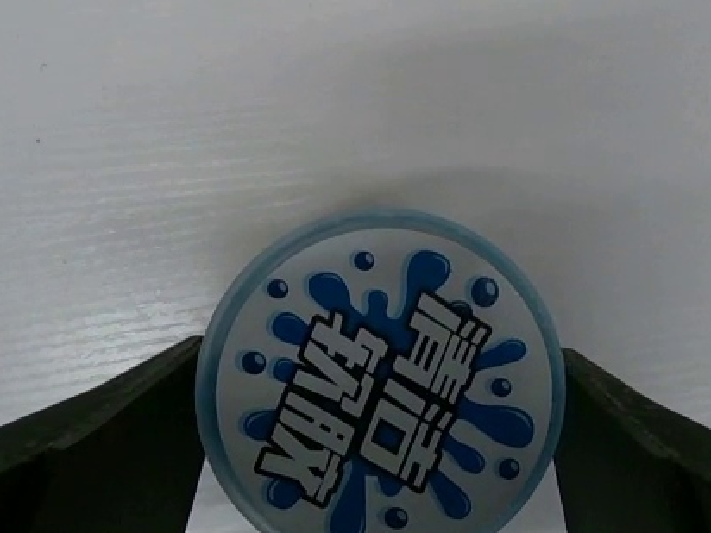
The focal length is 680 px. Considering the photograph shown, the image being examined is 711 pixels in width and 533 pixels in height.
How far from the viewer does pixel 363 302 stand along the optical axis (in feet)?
0.400

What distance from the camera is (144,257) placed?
18.1 cm

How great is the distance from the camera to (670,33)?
17.6 cm

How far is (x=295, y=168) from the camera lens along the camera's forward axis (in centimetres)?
17.9

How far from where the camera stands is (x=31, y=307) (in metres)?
0.182

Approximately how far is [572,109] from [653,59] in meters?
0.026

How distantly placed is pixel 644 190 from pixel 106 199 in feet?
0.466

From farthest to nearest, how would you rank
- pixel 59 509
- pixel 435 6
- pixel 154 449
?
pixel 435 6, pixel 154 449, pixel 59 509

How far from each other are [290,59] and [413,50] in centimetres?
3.2

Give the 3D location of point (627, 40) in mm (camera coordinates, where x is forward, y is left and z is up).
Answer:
(176, -72, 60)

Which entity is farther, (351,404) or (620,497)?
(351,404)

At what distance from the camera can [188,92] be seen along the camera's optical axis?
17.8cm

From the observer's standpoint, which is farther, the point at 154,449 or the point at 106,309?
the point at 106,309

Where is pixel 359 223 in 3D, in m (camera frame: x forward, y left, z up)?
(0.121, -0.001, 0.008)

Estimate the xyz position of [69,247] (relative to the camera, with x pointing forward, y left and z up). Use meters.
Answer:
(0.181, 0.074, 0.005)

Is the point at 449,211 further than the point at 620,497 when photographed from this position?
Yes

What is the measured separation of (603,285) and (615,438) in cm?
9.2

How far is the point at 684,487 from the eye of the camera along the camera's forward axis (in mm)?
71

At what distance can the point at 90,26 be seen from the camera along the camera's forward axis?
0.583 feet

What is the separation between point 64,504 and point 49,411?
19 millimetres

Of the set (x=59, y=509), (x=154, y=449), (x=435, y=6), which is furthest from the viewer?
(x=435, y=6)

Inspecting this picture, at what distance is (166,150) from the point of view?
7.05 inches

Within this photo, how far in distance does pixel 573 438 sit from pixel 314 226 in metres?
0.060
